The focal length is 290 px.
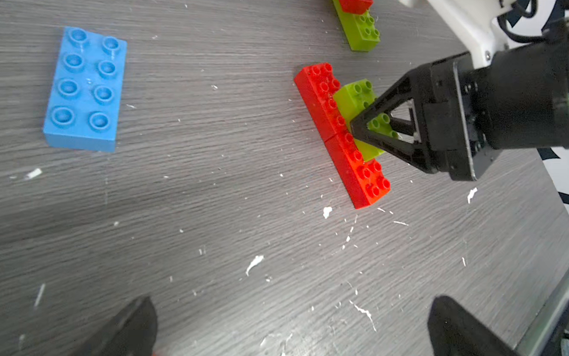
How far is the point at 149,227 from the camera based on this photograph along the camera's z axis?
0.574 ft

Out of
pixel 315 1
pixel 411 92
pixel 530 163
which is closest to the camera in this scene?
pixel 411 92

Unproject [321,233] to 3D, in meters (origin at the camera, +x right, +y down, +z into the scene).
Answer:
(0.030, 0.041, 0.237)

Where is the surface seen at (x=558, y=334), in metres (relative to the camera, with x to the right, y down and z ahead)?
(0.327, 0.174, 0.356)

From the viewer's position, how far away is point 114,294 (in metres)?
0.16

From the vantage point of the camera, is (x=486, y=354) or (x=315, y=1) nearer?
(x=486, y=354)

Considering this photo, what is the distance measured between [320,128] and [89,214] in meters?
0.18

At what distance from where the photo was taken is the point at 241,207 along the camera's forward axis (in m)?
0.21

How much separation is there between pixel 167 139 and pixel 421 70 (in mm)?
166

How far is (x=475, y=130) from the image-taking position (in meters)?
0.17

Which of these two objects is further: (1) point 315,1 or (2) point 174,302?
(1) point 315,1

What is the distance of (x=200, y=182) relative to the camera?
198 millimetres

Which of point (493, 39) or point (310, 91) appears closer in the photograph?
point (493, 39)

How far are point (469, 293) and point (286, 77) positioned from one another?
11.16 inches

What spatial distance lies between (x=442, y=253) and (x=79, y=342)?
0.31m

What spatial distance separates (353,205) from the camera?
26.3 centimetres

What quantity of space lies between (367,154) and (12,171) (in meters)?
0.23

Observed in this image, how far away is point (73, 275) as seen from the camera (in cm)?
15.2

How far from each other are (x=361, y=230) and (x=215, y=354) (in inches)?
5.77

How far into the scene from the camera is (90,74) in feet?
0.53

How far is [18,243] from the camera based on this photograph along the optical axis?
0.473 feet

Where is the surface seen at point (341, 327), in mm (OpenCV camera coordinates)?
(42, 103, 223)

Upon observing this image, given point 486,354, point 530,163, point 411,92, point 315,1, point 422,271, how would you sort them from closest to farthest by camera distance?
point 486,354 → point 411,92 → point 422,271 → point 315,1 → point 530,163
